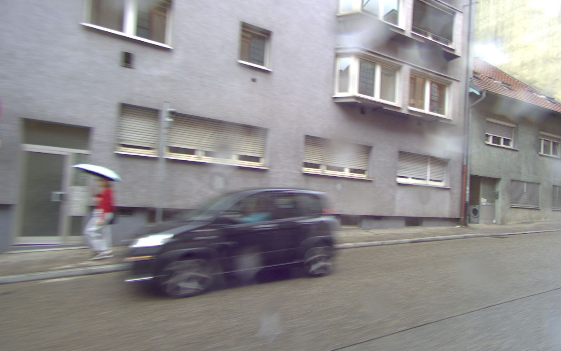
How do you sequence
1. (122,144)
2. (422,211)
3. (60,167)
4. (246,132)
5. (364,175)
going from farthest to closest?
(422,211)
(364,175)
(246,132)
(122,144)
(60,167)

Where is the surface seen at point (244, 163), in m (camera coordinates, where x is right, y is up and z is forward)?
(-1.05, 0.34, 9.39)

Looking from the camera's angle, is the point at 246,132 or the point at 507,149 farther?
the point at 507,149

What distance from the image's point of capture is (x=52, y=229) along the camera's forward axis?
7365mm

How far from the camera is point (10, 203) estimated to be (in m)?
6.96

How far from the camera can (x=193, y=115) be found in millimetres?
9024

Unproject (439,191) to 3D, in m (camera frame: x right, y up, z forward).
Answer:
(6.62, -0.65, 13.22)

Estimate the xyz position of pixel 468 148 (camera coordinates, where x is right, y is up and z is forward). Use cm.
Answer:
(832, 116, 1408)

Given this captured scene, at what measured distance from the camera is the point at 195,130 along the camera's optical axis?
902 cm

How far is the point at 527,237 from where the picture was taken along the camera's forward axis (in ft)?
32.2

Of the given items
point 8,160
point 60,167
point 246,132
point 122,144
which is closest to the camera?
point 8,160

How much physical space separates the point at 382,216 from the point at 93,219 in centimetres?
937

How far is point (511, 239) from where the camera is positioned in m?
9.67

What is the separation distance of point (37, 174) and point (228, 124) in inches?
184

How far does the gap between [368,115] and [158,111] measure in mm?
7156

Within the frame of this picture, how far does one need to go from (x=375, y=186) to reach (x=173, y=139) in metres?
7.14

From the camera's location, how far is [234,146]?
9.55 metres

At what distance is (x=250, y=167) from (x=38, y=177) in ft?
16.4

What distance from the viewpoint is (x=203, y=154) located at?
359 inches

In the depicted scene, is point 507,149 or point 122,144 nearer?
point 122,144

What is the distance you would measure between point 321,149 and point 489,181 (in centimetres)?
950

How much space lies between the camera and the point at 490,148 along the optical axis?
48.2ft
